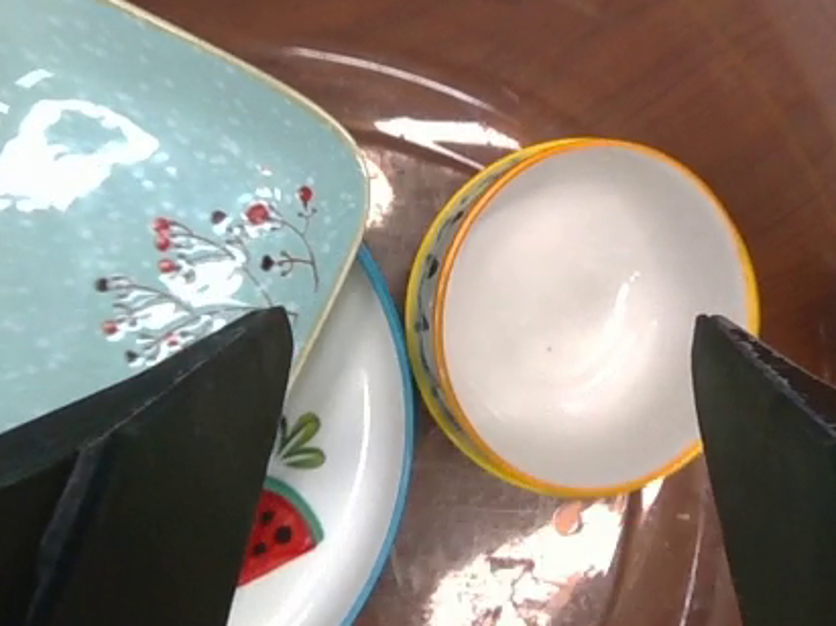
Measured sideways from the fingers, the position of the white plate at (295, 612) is 7 cm left.
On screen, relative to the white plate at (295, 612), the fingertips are higher.
